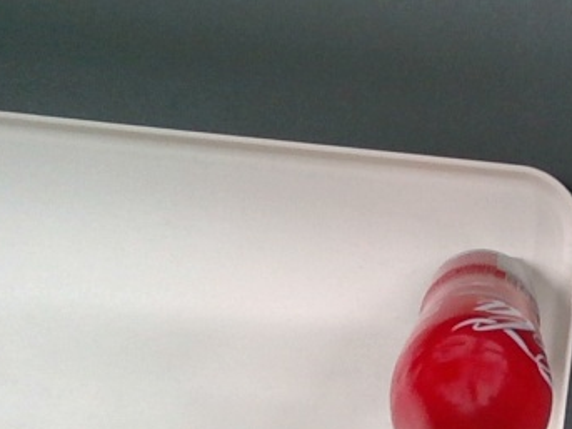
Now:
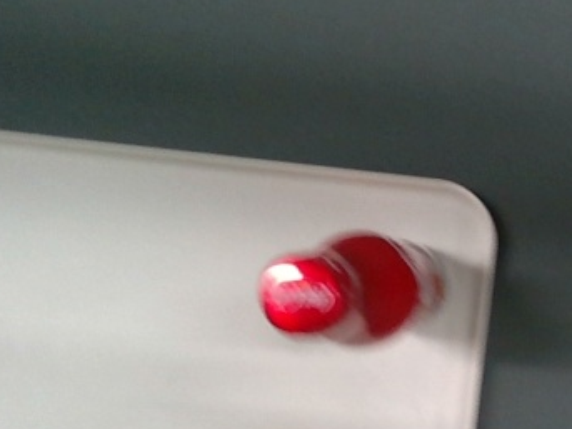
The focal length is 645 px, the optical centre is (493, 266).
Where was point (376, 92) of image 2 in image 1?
[436, 60]
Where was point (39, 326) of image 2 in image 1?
[36, 343]
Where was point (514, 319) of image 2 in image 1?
out of view
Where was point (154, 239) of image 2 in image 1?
[170, 239]
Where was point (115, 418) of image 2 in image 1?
out of view
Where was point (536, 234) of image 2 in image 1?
out of view
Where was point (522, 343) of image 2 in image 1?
out of view
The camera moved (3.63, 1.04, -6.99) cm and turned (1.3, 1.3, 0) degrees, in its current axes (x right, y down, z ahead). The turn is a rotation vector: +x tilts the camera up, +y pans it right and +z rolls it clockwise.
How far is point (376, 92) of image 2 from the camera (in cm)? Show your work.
In image 1: (436, 60)
Lens distortion: small
Without the rotation = (436, 60) rotated by (-1.3, -1.3, 0) degrees = (422, 76)
Parallax in x = 422 - 376 = 46 px
Pixels from centre = 422 - 493 = -71 px
Depth = (focal length * move right - pixels from centre * move ahead) / parallax = (645 * 3.63 - (-71) * (-6.99)) / 46 = (2341.35 - 496.29) / 46 = 1845.06 / 46 = 40.1 cm
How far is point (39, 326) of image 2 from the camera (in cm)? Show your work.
In image 1: (36, 343)
Lens distortion: too large to triangulate
Estimated depth ≈ 39.5 cm
